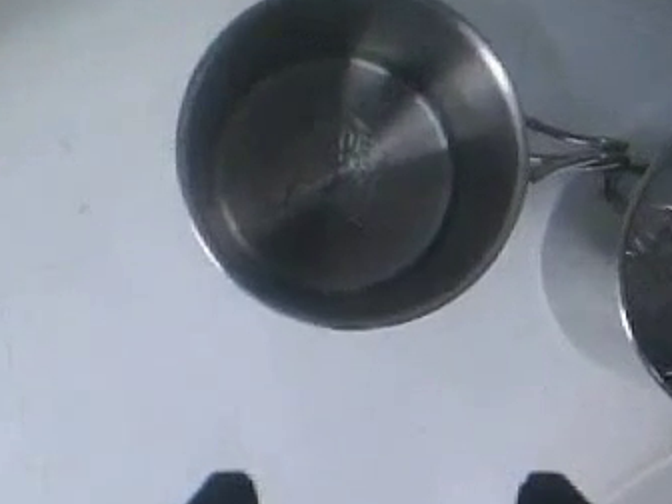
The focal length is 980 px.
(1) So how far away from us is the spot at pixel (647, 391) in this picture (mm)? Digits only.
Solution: 312
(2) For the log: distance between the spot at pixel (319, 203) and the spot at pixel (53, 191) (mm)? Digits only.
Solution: 79
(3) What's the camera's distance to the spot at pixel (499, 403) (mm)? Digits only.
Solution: 308
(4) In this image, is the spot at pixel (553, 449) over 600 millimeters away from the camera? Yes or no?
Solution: No
